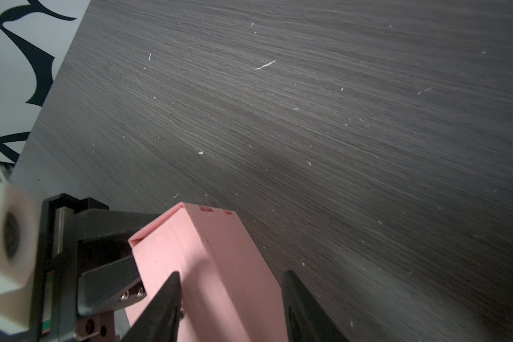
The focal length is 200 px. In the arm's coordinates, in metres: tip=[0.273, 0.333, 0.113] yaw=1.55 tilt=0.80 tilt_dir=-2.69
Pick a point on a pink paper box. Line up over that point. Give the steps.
Pink paper box: pixel (198, 242)
Spot straight below the gripper: (276, 250)
Gap right in the picture ≈ -0.017 m
Gap up in the picture ≈ 0.017 m
Picture right, in the arm's axes = (cos(yaw), sin(yaw)) = (cos(1.55), sin(1.55)) = (0.021, 1.000)
Picture up, in the arm's axes = (-sin(yaw), cos(yaw)) = (-1.000, 0.021)
Move = gap right × picture right + gap up × picture up = -0.017 × (0.021, 1.000) + 0.017 × (-1.000, 0.021) = (-0.017, -0.017) m
New position = tip + move = (0.273, 0.333) + (-0.017, -0.017) = (0.256, 0.316) m
Distance to move = √((-0.017)² + (-0.017)²) = 0.024 m
Lined up before moving (within 0.02 m)? 0.024 ≥ 0.02, so no
